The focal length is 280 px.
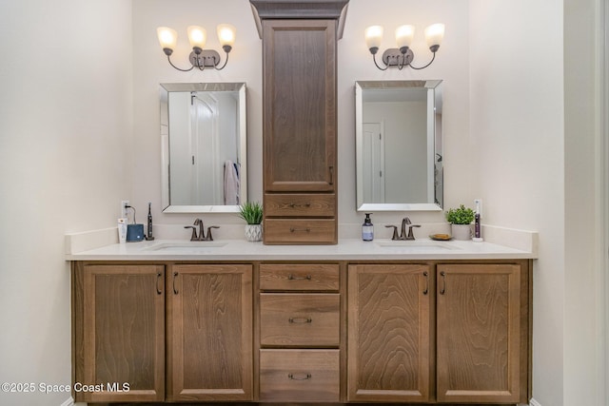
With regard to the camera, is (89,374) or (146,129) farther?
(146,129)

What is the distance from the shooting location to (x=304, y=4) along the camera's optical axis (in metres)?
1.64

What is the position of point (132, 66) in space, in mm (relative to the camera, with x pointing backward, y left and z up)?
(-2023, 1233, 984)

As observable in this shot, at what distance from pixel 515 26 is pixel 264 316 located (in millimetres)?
2056

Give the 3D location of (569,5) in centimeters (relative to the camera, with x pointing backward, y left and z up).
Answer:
(-119, -112, 83)

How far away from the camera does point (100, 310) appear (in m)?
1.44

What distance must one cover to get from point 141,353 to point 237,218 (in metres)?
0.96

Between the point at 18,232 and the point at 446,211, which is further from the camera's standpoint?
the point at 446,211

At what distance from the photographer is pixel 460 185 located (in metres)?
2.01

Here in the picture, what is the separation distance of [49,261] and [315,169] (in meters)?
1.42

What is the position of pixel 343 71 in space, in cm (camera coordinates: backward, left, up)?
(-202, -28, 94)

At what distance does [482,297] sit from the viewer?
55.5 inches

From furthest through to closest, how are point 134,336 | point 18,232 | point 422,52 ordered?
point 422,52
point 134,336
point 18,232

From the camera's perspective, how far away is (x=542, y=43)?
135 cm

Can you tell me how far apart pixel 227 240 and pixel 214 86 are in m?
1.10

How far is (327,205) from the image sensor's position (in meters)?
1.72

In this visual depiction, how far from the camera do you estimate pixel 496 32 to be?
1697 millimetres

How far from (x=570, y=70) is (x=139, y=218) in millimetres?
2551

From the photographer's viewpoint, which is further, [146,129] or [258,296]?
[146,129]

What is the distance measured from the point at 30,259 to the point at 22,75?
0.80m

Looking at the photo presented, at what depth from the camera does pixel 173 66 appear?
202 centimetres

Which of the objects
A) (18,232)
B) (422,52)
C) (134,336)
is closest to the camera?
(18,232)

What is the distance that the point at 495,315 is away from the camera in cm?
141
